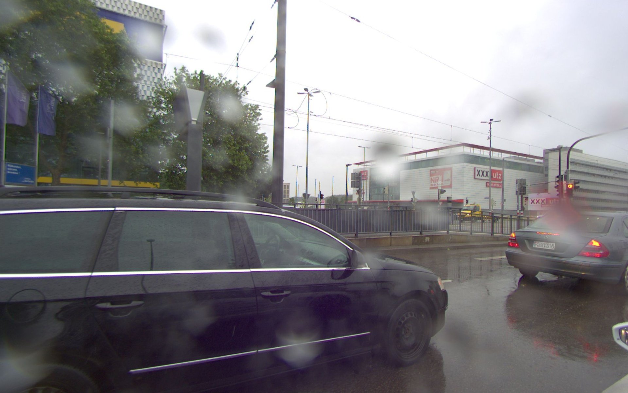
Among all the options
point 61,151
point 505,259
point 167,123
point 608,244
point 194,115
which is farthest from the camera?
point 167,123

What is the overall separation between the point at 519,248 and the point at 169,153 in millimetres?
34121

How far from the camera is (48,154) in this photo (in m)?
32.3

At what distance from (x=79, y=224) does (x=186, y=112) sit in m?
6.28

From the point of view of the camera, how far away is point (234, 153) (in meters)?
34.8

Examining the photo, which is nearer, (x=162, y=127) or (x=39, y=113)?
(x=39, y=113)

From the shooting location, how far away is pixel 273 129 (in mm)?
8909

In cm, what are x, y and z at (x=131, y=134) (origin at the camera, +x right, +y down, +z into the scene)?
(-1723, -578, 3010)

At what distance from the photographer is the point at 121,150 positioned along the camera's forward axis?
96.8 ft

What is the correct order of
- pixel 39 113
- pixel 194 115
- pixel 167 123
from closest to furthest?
1. pixel 194 115
2. pixel 39 113
3. pixel 167 123

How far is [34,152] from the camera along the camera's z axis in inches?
1052

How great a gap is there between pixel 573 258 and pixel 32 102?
41.0m

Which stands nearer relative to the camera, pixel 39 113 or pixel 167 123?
pixel 39 113

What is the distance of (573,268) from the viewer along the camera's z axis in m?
5.59

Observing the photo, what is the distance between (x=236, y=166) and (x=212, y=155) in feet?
9.12

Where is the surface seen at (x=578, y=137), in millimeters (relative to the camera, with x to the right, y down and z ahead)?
(15358, -3447, 18898)

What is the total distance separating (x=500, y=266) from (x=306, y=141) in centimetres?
3090

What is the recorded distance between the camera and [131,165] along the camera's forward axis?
102 ft

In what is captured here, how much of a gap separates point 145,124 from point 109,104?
34356mm

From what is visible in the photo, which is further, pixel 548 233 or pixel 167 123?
pixel 167 123

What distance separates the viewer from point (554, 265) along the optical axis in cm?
581

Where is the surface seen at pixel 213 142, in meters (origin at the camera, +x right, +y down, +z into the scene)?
(-12.34, -6.41, 38.49)

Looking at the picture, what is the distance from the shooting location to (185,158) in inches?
294
